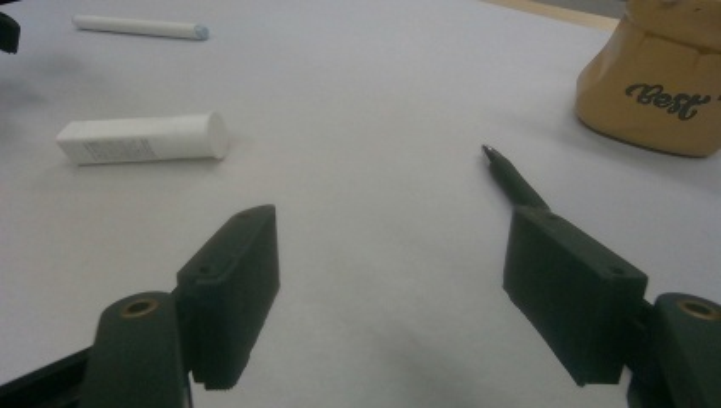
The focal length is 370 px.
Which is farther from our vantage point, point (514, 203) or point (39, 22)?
point (39, 22)

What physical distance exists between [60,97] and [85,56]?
6.9 cm

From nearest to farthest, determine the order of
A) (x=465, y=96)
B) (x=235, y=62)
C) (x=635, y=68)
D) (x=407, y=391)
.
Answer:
(x=407, y=391), (x=635, y=68), (x=465, y=96), (x=235, y=62)

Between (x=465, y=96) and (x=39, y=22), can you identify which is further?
(x=39, y=22)

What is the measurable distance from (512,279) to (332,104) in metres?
0.193

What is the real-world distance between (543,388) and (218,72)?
0.297 m

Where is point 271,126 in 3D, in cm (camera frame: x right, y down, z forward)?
(-5.8, -5.0, 24.0)

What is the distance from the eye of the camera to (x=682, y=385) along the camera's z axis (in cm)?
5.0

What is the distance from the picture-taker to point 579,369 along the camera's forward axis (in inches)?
2.82

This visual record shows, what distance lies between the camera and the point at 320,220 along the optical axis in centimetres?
18.2

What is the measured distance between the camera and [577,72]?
0.904 ft

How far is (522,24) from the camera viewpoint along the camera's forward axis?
340 millimetres

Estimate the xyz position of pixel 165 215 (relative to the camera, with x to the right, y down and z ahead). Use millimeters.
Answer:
(-99, 6, 188)

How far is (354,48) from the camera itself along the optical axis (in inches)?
12.45

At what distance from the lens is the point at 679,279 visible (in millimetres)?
153

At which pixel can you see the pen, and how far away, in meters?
[514, 181], 0.185 meters

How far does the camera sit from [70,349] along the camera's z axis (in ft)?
0.462

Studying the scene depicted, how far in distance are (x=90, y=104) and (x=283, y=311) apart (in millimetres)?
232
